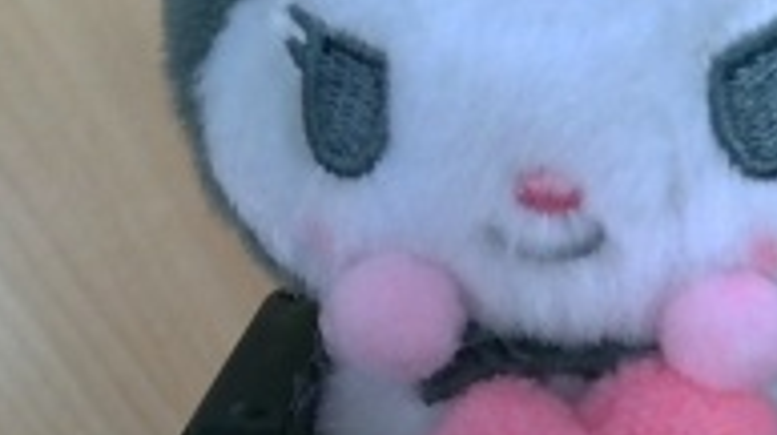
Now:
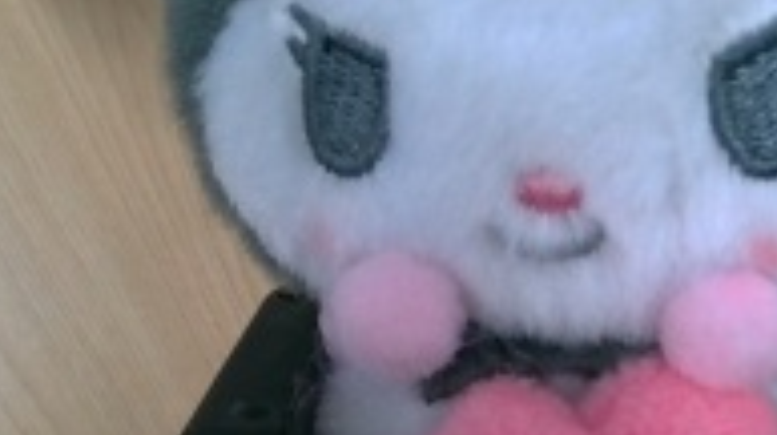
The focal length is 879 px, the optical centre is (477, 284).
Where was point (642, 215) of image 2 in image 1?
moved
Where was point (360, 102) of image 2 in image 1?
moved
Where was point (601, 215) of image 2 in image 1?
moved
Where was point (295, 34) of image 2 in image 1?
moved
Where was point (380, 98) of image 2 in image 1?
moved
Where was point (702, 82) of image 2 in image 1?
moved
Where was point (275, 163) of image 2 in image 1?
moved
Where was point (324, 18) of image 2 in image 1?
moved
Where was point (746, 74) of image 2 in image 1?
moved
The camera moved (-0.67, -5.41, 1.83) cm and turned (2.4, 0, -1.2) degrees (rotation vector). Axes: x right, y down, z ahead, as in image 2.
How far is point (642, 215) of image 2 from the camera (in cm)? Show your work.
Match in image 1: it moved, so can't triangulate
Estimated depth: about 6.8 cm
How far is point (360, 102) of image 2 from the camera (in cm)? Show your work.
Match in image 1: it moved, so can't triangulate
Estimated depth: about 6.8 cm
